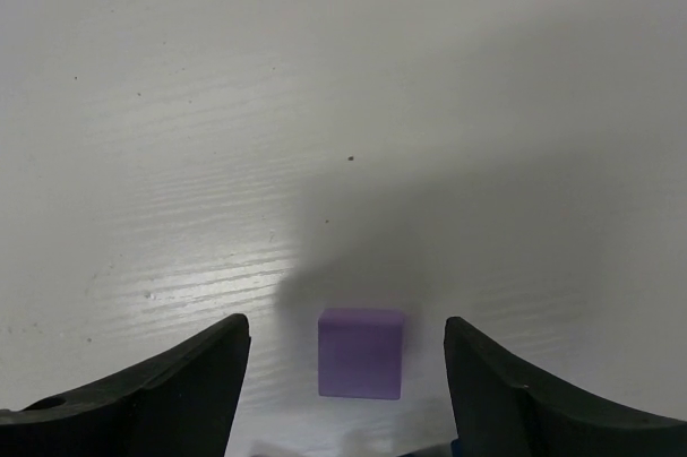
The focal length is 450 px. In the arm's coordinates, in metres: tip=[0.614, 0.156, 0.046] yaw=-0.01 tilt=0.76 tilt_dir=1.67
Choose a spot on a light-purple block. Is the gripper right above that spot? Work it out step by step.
Light-purple block: at (360, 339)
Where the gripper would land: (346, 321)
Error right in the image ≈ 0.004 m
Error up in the image ≈ -0.006 m
Image right, in the arm's axes = (cos(yaw), sin(yaw)) = (cos(-0.01), sin(-0.01)) = (1.000, -0.010)
Image up, in the arm's axes = (-sin(yaw), cos(yaw)) = (0.010, 1.000)
Move = error right × image right + error up × image up = 0.004 × (1.000, -0.010) + (-0.006) × (0.010, 1.000) = (0.004, -0.006) m
Target = tip + move = (0.614, 0.156) + (0.004, -0.006) = (0.618, 0.150) m
Length of the move = √(0.004² + (-0.006)²) = 0.007 m
Lined up (within 0.02 m)? 0.007 < 0.02, so yes
